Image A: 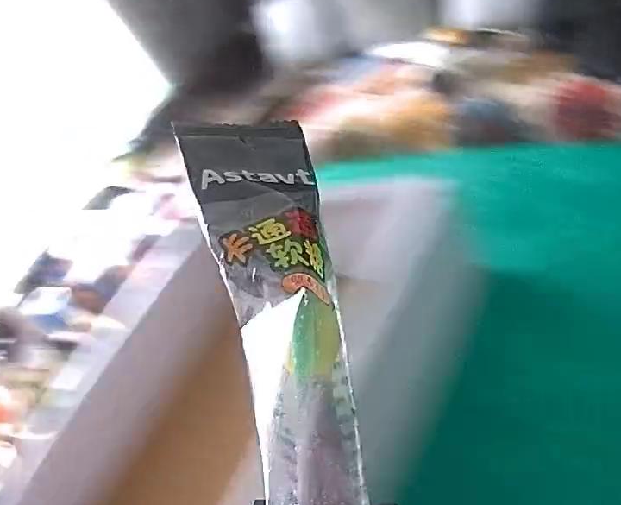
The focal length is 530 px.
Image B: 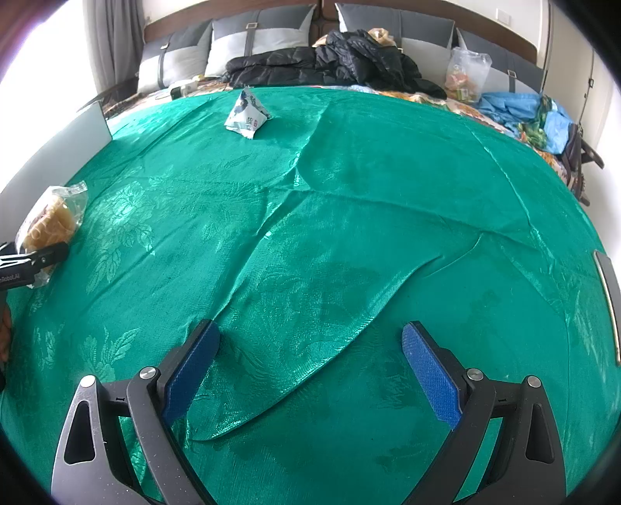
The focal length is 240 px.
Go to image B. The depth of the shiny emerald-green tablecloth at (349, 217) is 165 mm.
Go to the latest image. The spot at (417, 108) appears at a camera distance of 341 mm.
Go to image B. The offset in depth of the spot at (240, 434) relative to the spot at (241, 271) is -54 mm.
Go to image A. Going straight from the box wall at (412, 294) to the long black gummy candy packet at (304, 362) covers 268 mm.
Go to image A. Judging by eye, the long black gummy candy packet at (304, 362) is 132 mm from the camera.
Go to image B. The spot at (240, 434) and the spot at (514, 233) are 252 mm apart.
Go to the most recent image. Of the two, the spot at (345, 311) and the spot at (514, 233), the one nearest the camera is the spot at (345, 311).
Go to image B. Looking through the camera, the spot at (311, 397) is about 97 mm away.
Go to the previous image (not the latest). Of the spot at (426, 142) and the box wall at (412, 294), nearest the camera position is the box wall at (412, 294).
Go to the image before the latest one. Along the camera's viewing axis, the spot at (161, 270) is 582 mm out.
